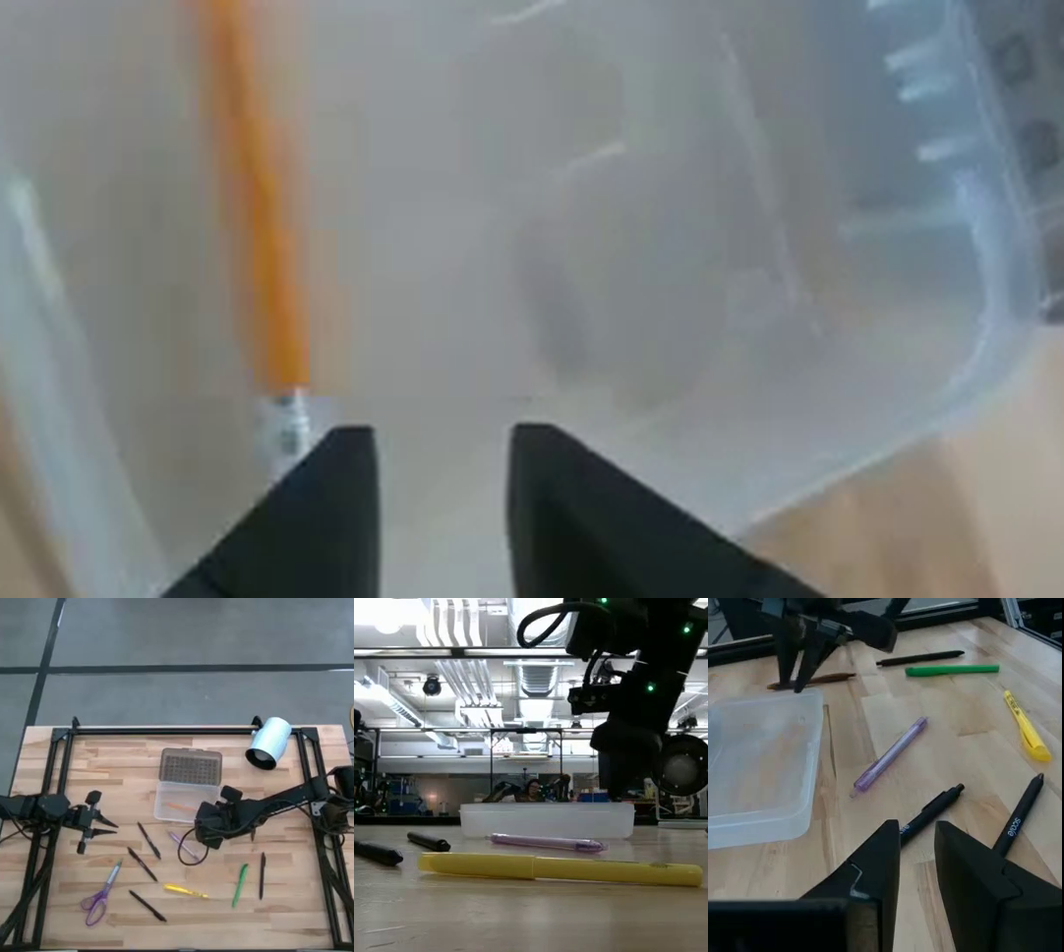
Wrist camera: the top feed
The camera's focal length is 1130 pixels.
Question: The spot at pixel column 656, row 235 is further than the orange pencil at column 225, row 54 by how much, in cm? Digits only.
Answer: 3.1

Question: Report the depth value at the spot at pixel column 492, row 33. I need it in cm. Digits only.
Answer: 17.1

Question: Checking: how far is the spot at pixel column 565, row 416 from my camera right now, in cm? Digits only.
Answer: 17.0

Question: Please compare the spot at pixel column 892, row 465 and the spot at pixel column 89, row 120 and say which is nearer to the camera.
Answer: spot at pixel column 89, row 120

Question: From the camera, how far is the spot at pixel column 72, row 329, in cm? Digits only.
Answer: 13.7

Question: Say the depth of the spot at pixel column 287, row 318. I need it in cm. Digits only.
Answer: 15.1

